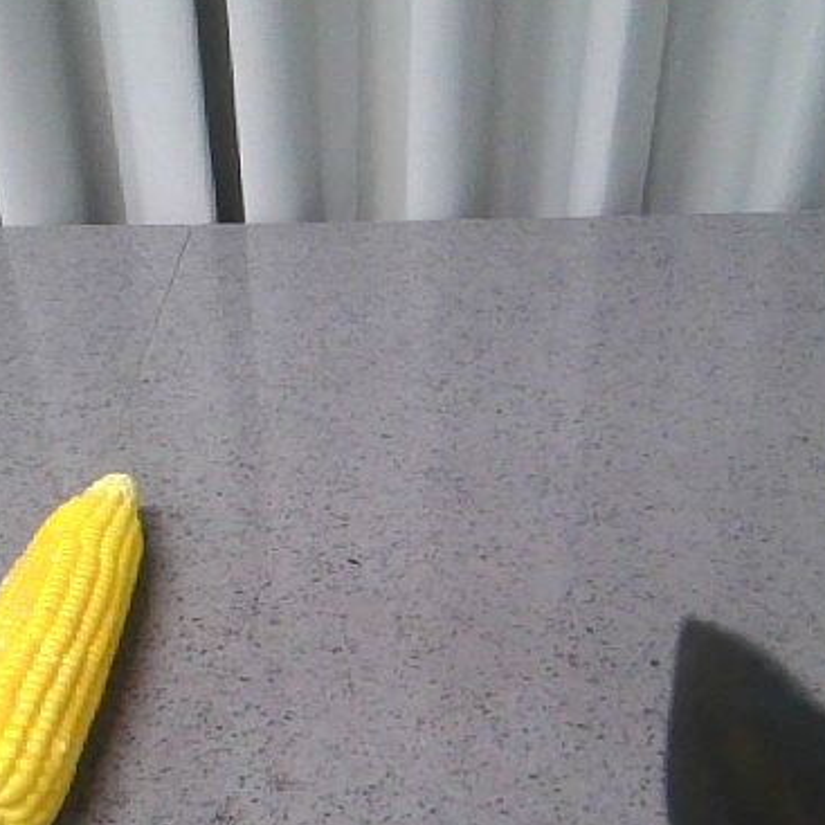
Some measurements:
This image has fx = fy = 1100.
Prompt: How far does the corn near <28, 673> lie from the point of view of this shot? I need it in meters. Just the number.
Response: 0.360

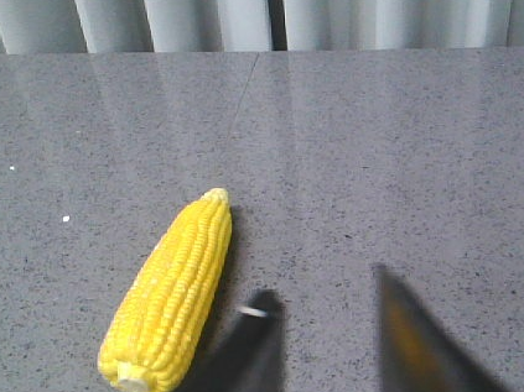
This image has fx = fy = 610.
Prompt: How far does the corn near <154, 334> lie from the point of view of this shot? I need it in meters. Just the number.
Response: 0.340

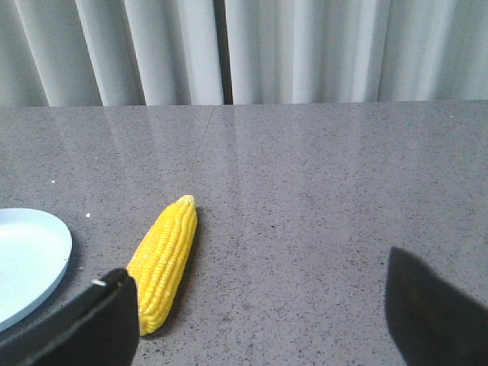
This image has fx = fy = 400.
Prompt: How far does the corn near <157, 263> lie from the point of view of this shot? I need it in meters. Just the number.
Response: 0.362

